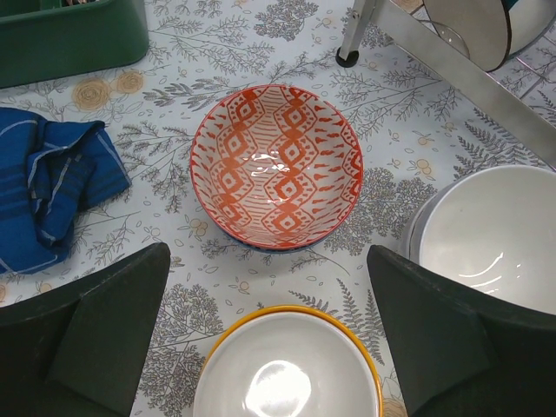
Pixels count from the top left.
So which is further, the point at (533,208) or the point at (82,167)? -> Of the point at (533,208) and the point at (82,167), the one farther from the camera is the point at (82,167).
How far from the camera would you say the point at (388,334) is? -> Measured from the camera, the point at (388,334) is 5.0 in away.
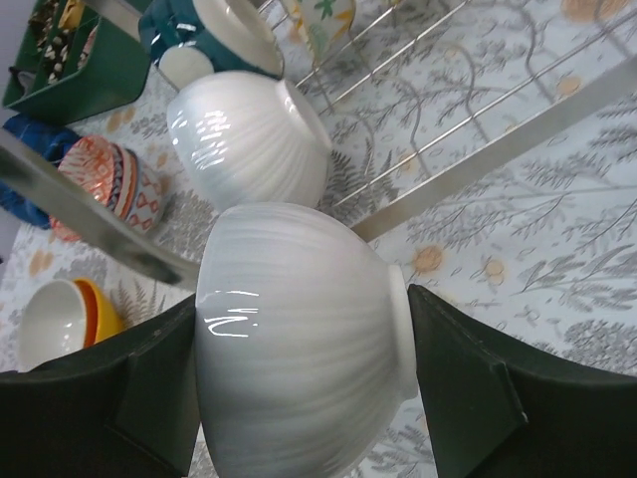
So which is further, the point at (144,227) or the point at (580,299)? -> Of the point at (144,227) and the point at (580,299), the one farther from the camera is the point at (144,227).
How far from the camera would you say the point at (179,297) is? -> Measured from the camera, the point at (179,297) is 16.3 in away.
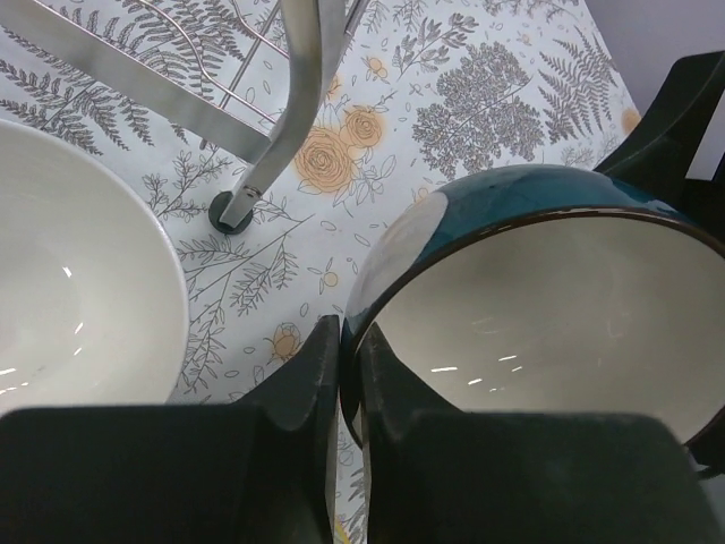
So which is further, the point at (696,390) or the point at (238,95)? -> Of the point at (696,390) and the point at (238,95), the one farther from the camera is the point at (238,95).
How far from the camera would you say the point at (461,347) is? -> Measured from the camera, the point at (461,347) is 6.5 in away.
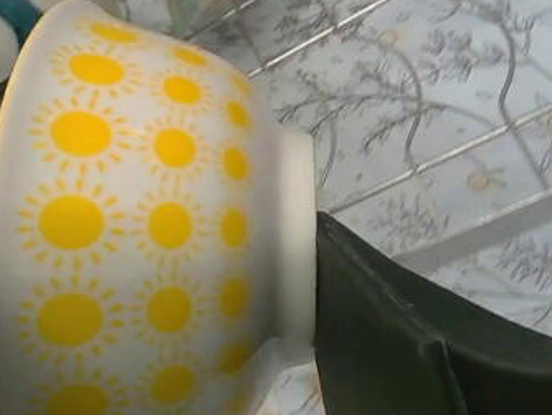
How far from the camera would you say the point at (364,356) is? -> Measured from the camera, the point at (364,356) is 4.2 in away.
